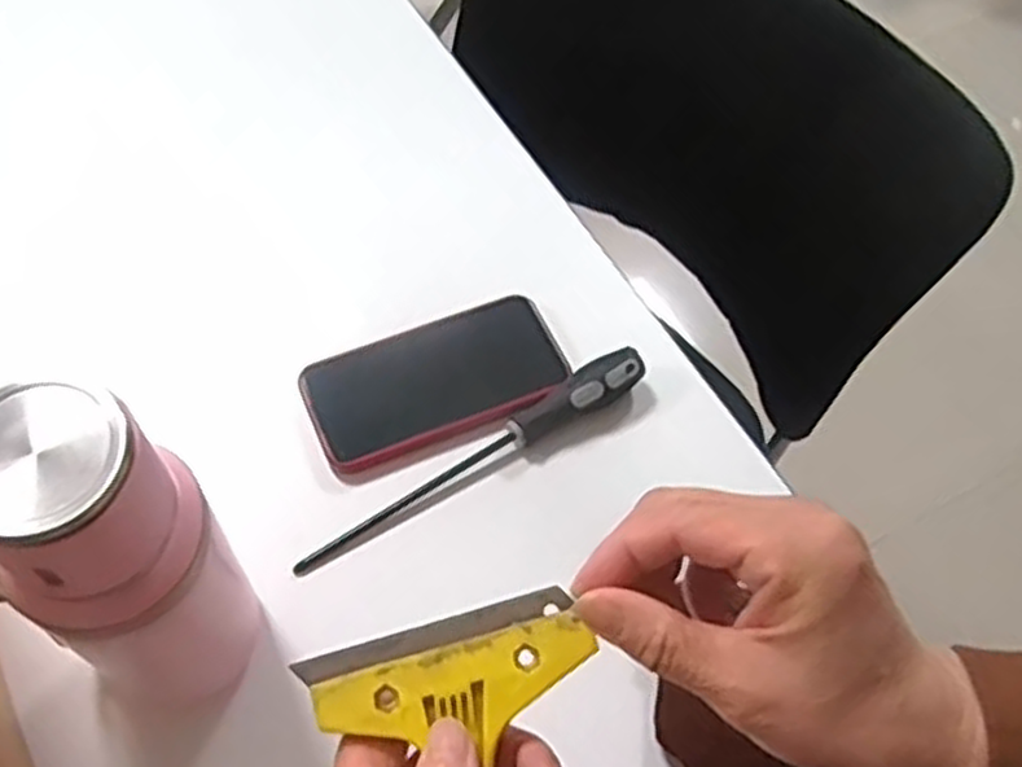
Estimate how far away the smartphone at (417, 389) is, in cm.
55.8
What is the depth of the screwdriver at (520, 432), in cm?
53.6
